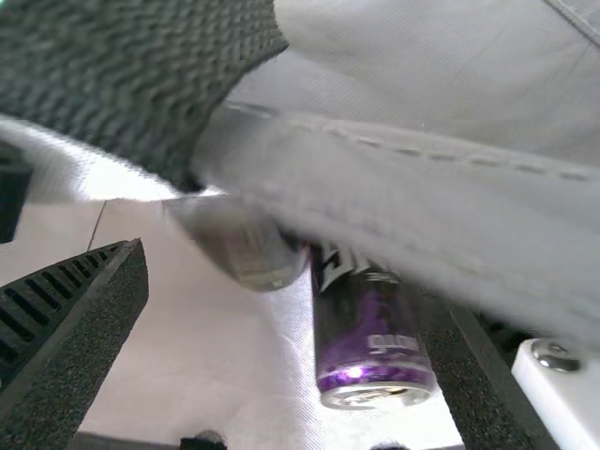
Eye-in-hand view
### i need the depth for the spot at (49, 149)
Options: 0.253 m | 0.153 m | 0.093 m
0.093 m

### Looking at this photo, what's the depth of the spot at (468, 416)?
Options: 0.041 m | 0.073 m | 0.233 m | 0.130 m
0.073 m

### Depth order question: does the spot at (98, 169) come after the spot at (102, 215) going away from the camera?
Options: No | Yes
No

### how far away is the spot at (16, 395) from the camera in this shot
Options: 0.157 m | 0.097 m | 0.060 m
0.060 m

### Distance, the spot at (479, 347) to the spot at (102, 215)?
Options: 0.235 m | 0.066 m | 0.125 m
0.235 m

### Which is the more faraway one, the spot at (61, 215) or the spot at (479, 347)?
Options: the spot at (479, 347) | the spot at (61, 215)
the spot at (61, 215)

